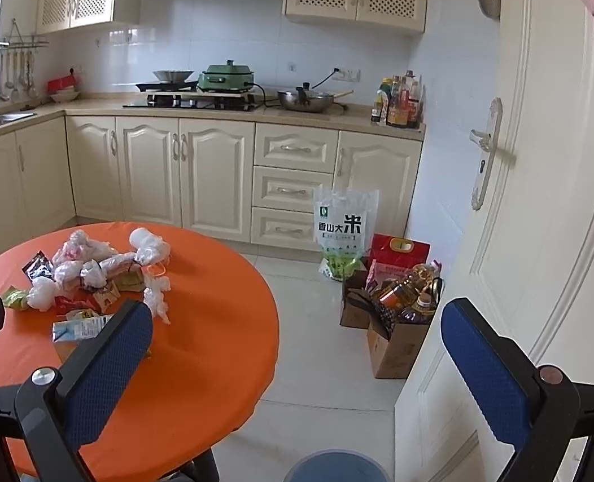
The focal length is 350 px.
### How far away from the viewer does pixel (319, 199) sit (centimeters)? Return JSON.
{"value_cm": 170.1}

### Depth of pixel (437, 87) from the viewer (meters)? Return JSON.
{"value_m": 1.331}

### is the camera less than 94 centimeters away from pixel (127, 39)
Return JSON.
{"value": false}

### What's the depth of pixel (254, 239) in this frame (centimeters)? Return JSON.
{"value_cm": 193.2}

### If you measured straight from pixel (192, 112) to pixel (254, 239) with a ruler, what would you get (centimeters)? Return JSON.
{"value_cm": 76.7}

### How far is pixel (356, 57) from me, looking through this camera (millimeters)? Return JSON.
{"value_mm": 1870}

